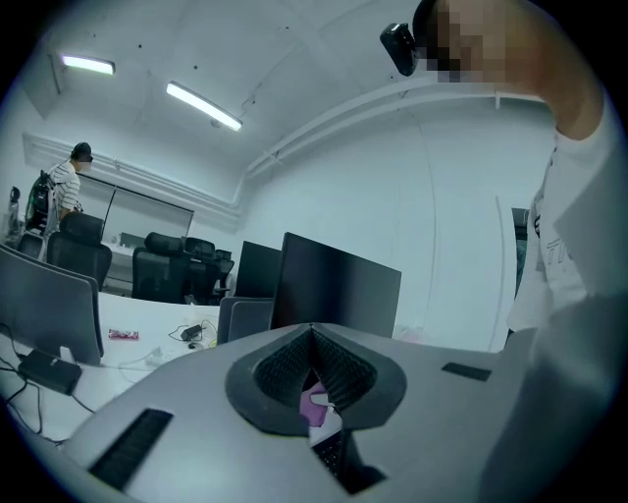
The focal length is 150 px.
- distance camera the spot at x=328, y=137
(A) 30.6 ft
(B) 11.1 ft
(C) 18.4 ft
(D) 6.7 ft
- D
- Tell me how far into the scene the spot at x=265, y=307 sits, measured from the camera.
(A) 3.0 ft
(B) 5.6 ft
(C) 1.6 ft
(D) 10.4 ft
- C
- Judging from the image, how far is the spot at x=341, y=139 from the spot at x=191, y=179?
(A) 9.7 ft
(B) 17.6 ft
- A
- How far is the spot at x=249, y=260 from me, looking through this camera?
(A) 1.9 ft
(B) 1.4 ft
- A
- The spot at x=238, y=139 closer than the spot at x=341, y=139?
(A) Yes
(B) No
- B
- Range to the spot at x=191, y=179?
(A) 7.8 ft
(B) 16.5 ft
- A
- Where along the depth axis is the spot at x=224, y=277, counting from the camera?
(A) 8.1 ft
(B) 5.3 ft
- A
